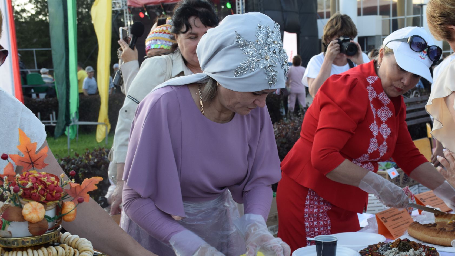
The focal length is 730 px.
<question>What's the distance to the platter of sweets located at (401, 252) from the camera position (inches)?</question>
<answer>~91.4 in</answer>
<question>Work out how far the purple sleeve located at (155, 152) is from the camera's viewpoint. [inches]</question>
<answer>~79.8 in</answer>
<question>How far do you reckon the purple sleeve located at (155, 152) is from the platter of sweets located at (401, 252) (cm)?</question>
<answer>~85.1 cm</answer>
